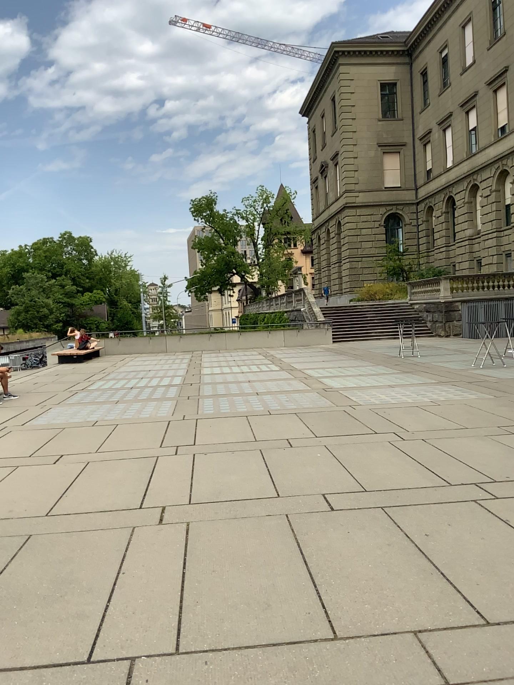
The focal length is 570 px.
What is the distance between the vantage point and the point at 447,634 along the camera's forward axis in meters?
2.66

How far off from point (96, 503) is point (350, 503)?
2055 mm

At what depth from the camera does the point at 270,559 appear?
3.51 m

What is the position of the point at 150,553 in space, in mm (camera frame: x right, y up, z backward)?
(-693, -1369, -3656)

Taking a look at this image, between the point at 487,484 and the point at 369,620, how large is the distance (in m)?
2.42

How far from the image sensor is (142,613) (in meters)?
2.95

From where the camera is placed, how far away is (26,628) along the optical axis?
2.87 m

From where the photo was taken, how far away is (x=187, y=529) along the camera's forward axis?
13.2 ft

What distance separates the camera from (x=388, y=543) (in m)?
3.69

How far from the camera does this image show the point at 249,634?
272 centimetres

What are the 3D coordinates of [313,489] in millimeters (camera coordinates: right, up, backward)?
(463, -1251, -4781)

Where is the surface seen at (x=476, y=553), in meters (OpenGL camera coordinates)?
(1.33, -1.30, -3.48)

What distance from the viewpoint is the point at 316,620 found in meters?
2.81

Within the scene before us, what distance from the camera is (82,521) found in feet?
14.0
